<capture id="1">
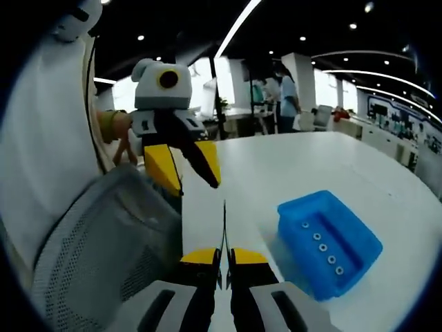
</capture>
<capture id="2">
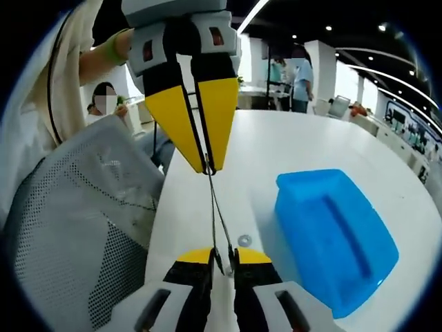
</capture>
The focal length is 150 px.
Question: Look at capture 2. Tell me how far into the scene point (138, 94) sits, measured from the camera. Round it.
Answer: 338 cm

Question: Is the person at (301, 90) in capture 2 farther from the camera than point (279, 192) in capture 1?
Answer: Yes

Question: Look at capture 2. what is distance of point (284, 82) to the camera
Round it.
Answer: 133 cm

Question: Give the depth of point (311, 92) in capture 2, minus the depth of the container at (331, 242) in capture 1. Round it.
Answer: 131 cm

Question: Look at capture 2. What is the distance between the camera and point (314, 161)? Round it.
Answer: 29 cm

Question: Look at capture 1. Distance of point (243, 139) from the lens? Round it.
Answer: 74 cm

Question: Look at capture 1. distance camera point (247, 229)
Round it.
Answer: 25 cm

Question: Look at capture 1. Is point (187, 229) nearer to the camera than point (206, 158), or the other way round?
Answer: Point (206, 158)

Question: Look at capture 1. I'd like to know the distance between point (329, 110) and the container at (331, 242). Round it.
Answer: 218 cm

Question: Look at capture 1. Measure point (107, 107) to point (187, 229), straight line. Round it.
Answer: 513 cm

